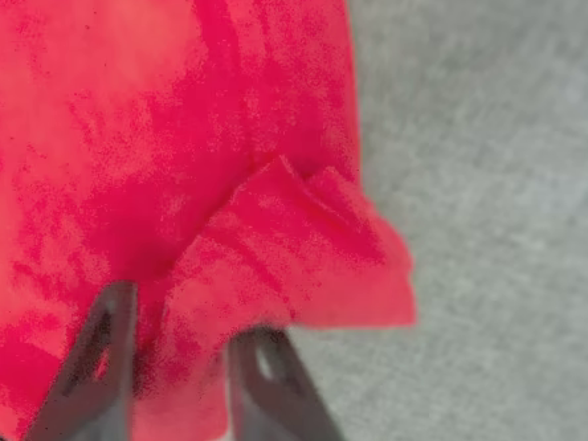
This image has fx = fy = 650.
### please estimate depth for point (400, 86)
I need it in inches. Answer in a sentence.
In camera coordinates, point (400, 86) has a depth of 4.1 inches.

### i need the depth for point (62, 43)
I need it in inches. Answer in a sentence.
Point (62, 43) sits 3.9 inches from the camera.

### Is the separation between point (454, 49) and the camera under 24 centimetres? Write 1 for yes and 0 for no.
1

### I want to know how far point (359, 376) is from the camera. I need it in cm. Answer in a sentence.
Relative to the camera, point (359, 376) sits at a depth of 12.5 centimetres.

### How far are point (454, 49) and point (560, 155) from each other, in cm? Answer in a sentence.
A straight line from point (454, 49) to point (560, 155) would be 2.4 centimetres long.

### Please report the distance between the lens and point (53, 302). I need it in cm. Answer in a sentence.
The z-distance from the camera to point (53, 302) is 11.7 centimetres.

